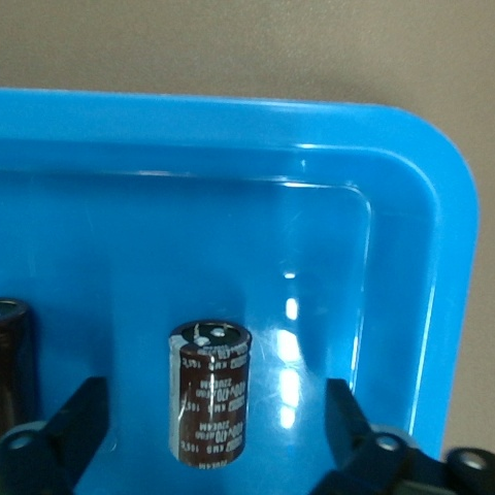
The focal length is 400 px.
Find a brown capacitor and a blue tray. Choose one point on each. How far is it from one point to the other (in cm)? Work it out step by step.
Brown capacitor: pixel (210, 392), depth ≈ 13.5 cm
Blue tray: pixel (219, 113), depth ≈ 11.7 cm
Offset in the image plane ≈ 8.8 cm
Depth offset = 13.5 − 11.7 = 1.8 cm
Total distance = √(offset in the image plane² + depth offset²) = √(8.8² + 1.8²) = 9.0 cm
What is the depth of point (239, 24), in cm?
14.1
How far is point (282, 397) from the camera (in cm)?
16.8
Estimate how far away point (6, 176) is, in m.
0.149
